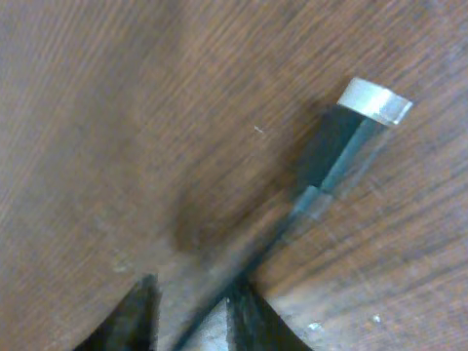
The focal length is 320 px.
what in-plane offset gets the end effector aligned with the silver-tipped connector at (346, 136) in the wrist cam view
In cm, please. Right by 3.8 cm, up by 4.7 cm.
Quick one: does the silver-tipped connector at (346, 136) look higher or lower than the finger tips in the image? Higher.
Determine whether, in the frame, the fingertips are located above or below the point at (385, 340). Above.
